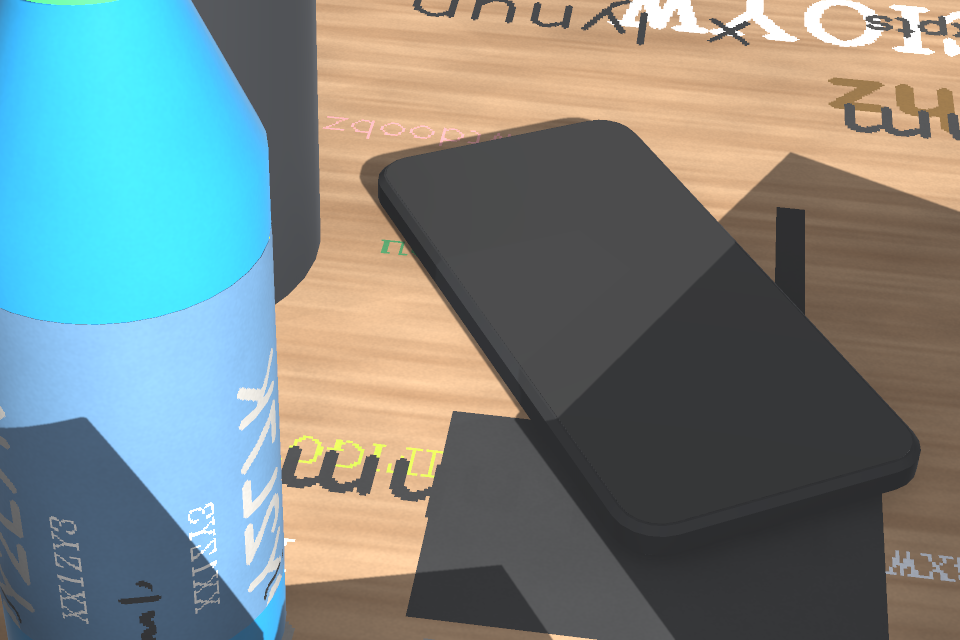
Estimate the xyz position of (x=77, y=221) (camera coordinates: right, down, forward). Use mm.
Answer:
(-59, -14, 280)

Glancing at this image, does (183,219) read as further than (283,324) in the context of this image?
No

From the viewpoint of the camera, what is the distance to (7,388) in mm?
303

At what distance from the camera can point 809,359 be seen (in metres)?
0.423

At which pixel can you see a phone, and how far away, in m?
(643,338), 0.427 m

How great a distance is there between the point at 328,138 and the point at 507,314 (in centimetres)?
9.8

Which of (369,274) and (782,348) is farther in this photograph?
(369,274)

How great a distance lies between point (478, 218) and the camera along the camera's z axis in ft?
1.519

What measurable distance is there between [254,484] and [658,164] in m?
0.191

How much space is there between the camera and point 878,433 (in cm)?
40.3

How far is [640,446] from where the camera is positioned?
0.397 metres

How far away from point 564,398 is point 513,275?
0.046m

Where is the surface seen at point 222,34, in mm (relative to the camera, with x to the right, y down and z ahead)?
(-53, -59, 394)

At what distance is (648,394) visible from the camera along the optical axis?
1.349 ft

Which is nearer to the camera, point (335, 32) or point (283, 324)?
point (283, 324)

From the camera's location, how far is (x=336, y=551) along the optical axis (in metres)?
0.381

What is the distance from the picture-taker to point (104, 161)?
0.915ft
